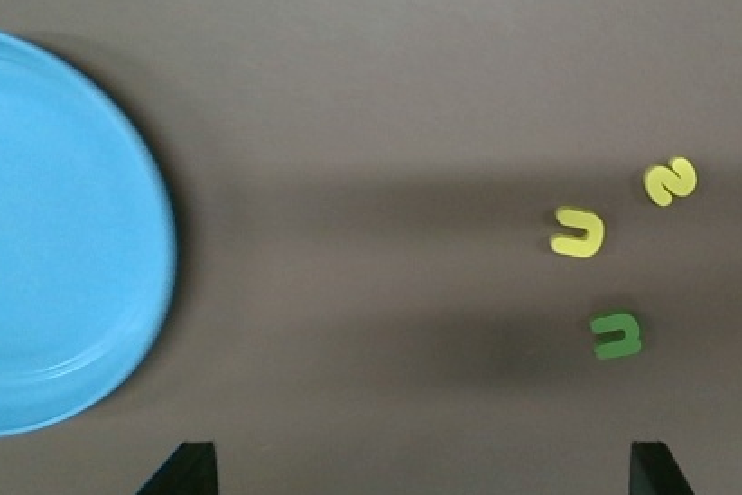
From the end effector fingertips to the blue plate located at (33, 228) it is 26.8 cm.
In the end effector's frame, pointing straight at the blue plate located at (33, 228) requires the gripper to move up.
